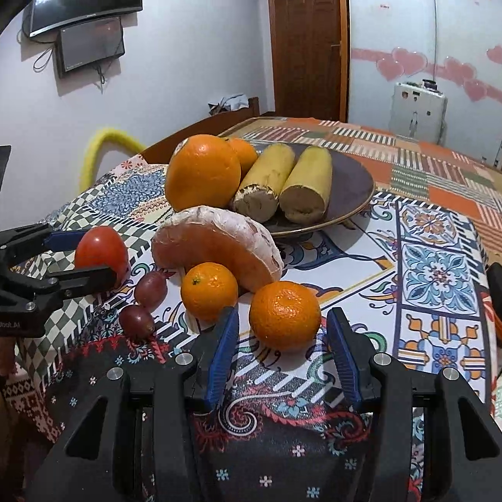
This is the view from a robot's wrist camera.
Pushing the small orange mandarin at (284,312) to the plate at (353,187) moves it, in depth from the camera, farther
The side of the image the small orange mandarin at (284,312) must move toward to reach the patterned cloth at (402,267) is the right.
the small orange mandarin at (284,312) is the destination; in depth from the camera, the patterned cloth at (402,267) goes closer
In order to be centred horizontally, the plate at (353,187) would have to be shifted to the left.
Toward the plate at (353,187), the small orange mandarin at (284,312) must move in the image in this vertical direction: up.
